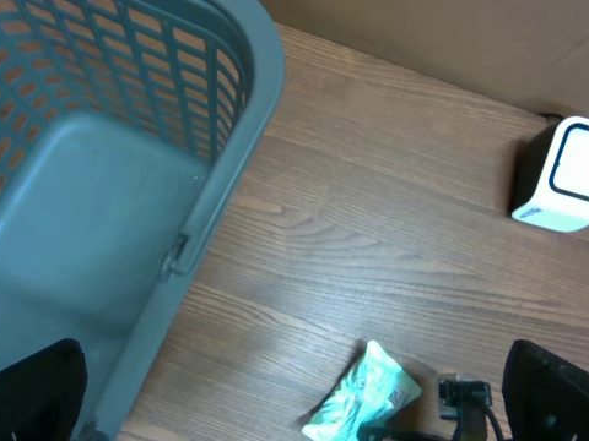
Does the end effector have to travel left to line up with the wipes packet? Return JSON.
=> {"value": false}
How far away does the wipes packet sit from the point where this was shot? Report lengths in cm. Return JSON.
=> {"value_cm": 43.5}
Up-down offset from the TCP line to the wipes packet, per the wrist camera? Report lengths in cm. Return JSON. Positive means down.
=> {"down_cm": 28.2}
